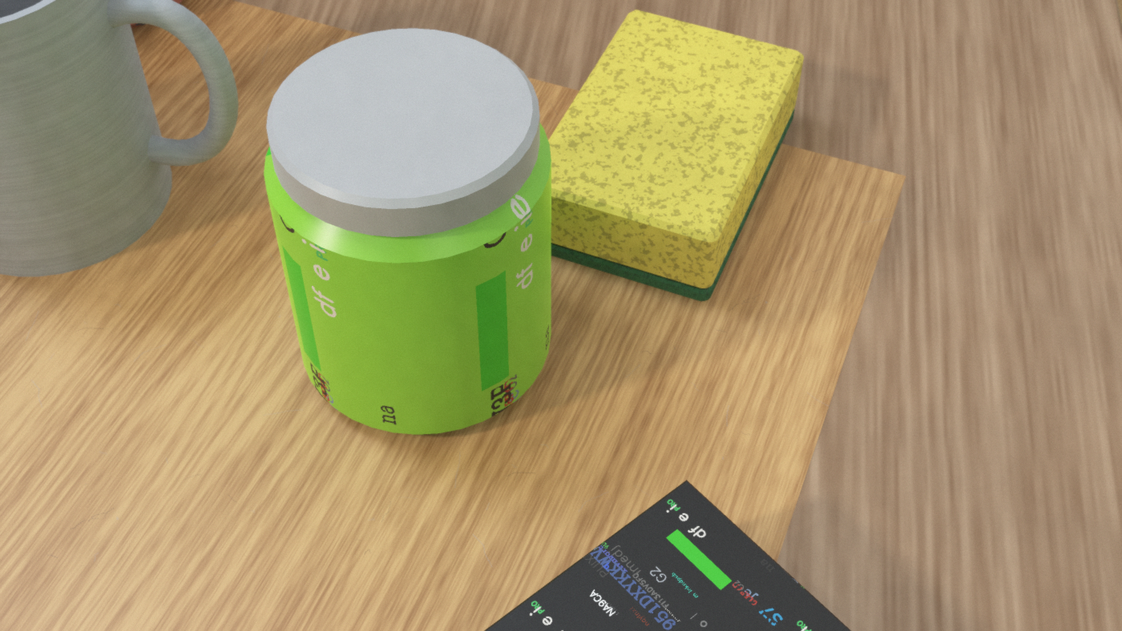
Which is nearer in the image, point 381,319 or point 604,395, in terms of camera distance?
point 381,319

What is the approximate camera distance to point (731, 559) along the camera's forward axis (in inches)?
15.13

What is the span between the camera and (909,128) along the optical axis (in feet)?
1.840

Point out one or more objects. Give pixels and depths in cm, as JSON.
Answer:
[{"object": "jar", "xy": [413, 227], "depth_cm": 38.2}, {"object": "sponge", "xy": [668, 151], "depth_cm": 50.0}]

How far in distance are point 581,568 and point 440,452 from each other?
0.088 meters

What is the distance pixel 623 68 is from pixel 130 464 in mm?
235

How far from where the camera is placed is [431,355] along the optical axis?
1.378 ft

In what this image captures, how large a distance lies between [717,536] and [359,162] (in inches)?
5.78

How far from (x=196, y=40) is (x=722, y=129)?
0.190 m

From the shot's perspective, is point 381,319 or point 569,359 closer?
point 381,319

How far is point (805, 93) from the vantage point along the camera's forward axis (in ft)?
1.887

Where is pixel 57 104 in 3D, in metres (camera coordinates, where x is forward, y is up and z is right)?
(0.454, 0.070, -0.167)

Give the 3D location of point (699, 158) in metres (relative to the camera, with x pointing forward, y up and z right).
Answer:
(0.498, 0.057, 0.050)

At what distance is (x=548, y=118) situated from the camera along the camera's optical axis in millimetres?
563

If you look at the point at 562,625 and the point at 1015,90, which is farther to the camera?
the point at 1015,90

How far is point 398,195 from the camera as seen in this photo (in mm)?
377

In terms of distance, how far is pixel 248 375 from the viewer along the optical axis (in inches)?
18.64

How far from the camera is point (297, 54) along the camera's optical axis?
0.589 meters
